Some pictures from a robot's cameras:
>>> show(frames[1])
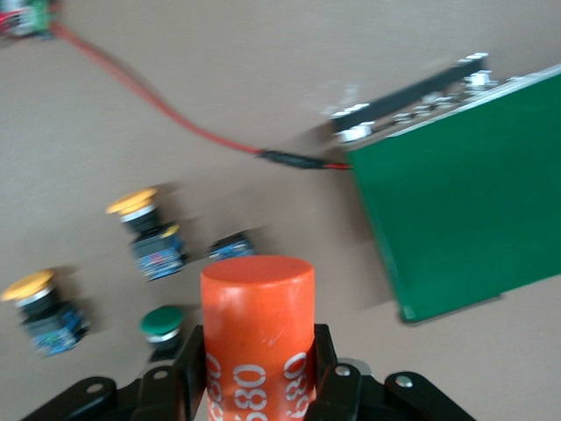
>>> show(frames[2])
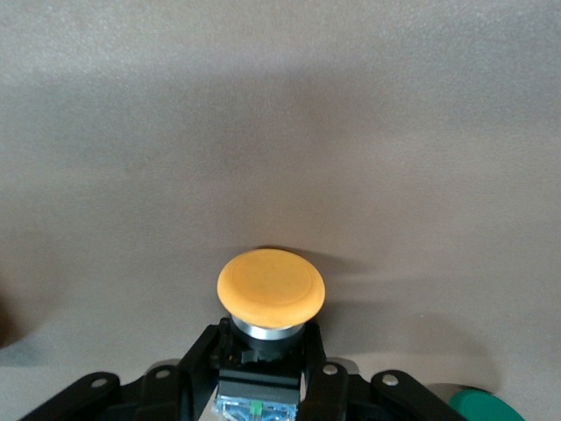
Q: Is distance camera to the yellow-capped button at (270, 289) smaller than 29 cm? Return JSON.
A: {"result": true}
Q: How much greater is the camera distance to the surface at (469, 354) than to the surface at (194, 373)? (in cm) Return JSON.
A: {"result_cm": 3}
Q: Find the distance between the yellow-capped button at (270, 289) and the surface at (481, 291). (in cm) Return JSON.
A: {"result_cm": 9}
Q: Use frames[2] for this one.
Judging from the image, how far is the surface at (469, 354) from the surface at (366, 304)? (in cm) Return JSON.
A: {"result_cm": 5}
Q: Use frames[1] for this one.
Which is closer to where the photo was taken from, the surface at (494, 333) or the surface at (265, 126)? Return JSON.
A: {"result": "surface at (265, 126)"}
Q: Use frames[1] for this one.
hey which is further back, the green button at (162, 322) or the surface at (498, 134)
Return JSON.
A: {"result": "green button at (162, 322)"}
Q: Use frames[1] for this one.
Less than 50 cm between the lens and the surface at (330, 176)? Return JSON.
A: {"result": true}
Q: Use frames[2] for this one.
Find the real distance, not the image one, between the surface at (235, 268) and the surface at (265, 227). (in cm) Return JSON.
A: {"result_cm": 2}
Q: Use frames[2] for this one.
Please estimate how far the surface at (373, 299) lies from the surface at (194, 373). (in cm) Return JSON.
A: {"result_cm": 8}
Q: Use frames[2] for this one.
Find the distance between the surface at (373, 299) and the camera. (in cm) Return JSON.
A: {"result_cm": 14}
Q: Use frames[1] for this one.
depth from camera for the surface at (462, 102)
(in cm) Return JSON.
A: {"result_cm": 23}
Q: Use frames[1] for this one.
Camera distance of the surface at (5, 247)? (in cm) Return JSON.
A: {"result_cm": 33}
